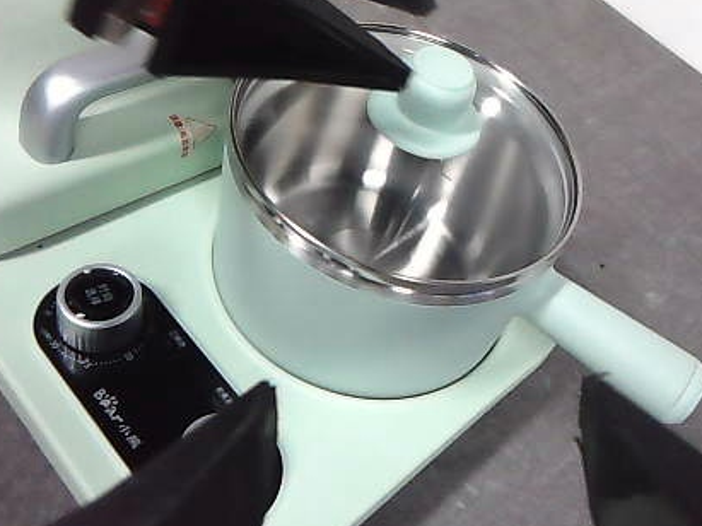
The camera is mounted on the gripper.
nearer the camera, the spot at pixel x=432, y=298 or the spot at pixel x=678, y=24 - The spot at pixel x=432, y=298
range to the spot at pixel x=35, y=178 - 34.8 cm
the spot at pixel x=535, y=173 observed depth - 35.2 cm
camera depth of the spot at pixel x=280, y=518 - 31.6 cm
the spot at pixel x=595, y=316 range from camera - 33.2 cm
distance from camera to the spot at pixel x=313, y=257 - 29.1 cm
